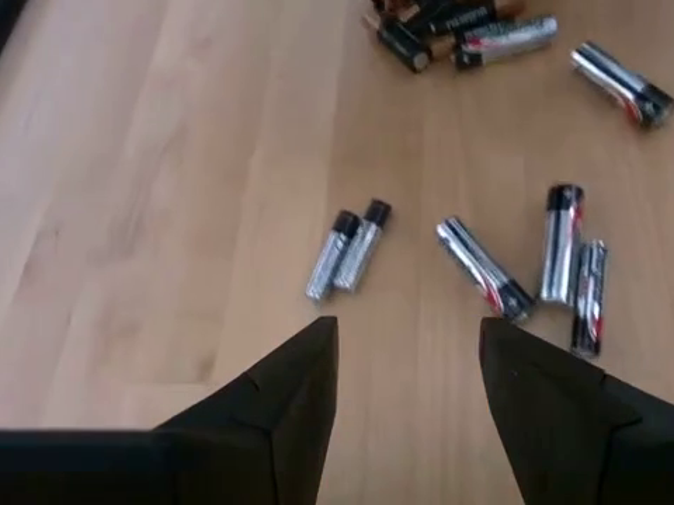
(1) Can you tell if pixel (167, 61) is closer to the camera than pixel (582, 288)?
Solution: No
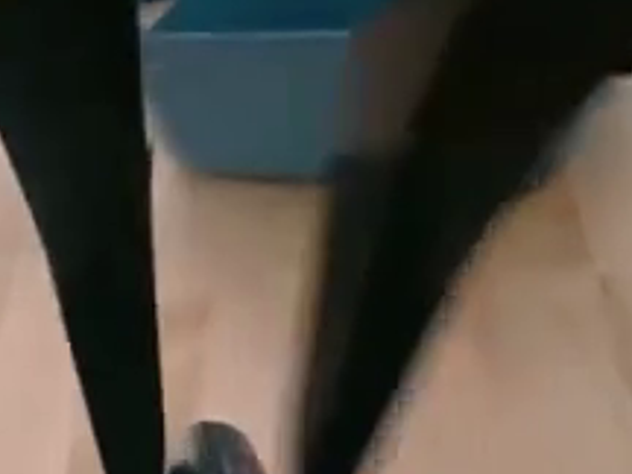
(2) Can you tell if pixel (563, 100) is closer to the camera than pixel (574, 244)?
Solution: Yes
